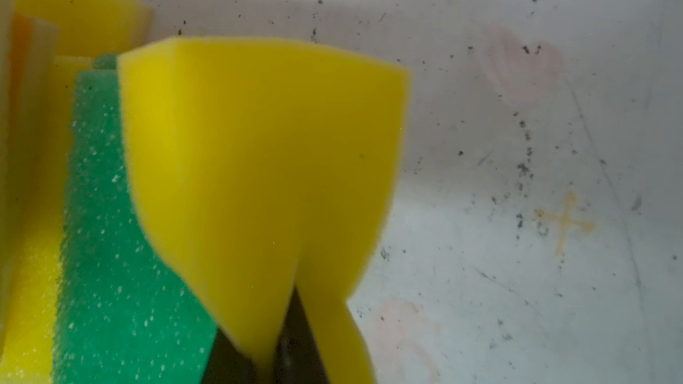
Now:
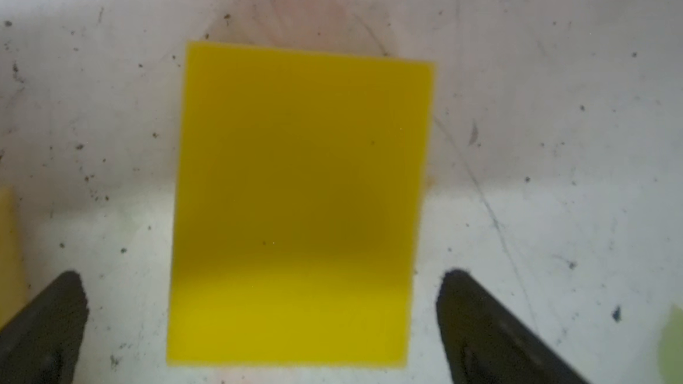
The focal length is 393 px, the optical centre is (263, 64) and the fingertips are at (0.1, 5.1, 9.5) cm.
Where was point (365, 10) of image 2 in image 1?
[574, 78]
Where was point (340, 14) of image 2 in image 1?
[554, 75]
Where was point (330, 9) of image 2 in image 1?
[548, 68]
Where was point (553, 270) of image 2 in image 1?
[681, 344]
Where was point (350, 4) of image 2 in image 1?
[564, 70]
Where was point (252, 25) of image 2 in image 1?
[486, 60]
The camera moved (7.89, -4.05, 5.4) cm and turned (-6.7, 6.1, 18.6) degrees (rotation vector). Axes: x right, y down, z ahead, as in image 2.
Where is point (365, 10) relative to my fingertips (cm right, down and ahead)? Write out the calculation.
Match in image 1: (574, 78)
Lens distortion: small
With the camera's turn undone = (574, 78) rotated by (6.7, -6.1, -18.6) degrees = (498, -55)
Parallax in x = 498 - 365 = 133 px
Pixels from centre = 498 - 263 = 235 px
Depth = (focal length · move right - pixels from centre · move ahead) / parallax = (393 · 7.89 - 235 · 5.4) / 133 = (3100.77 - 1269) / 133 = 1831.77 / 133 = 13.8 cm
Right of the camera = (x - centre x) · depth / focal length = (365 - 263) · 13.8 / 393 = 3.6 cm
Down from the camera = (y - centre y) · depth / focal length = (10 - 64) · 13.8 / 393 = -1.9 cm
From the fingertips = (right, down, depth) - fingertips = (3.6, -1.9, 13.8) - (0.1, 5.1, 9.5) = (3.5, -7.0, 4.3) cm
Is that point where the fingertips would close? no
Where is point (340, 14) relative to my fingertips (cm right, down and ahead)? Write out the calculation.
Match in image 1: (554, 75)
Lens distortion: small
With the camera's turn undone = (554, 75) rotated by (6.7, -6.1, -18.6) degrees = (480, -52)
Parallax in x = 480 - 340 = 140 px
Pixels from centre = 480 - 263 = 217 px
Depth = (focal length · move right - pixels from centre · move ahead) / parallax = (393 · 7.89 - 217 · 5.4) / 140 = (3100.77 - 1171.8) / 140 = 1928.97 / 140 = 13.8 cm
Right of the camera ≈ 2.7 cm
Down from the camera ≈ -1.6 cm
From the fingertips = (right, down, depth) - fingertips = (2.7, -1.6, 13.8) - (0.1, 5.1, 9.5) = (2.6, -6.7, 4.3) cm
Is that point where the fingertips would close? no
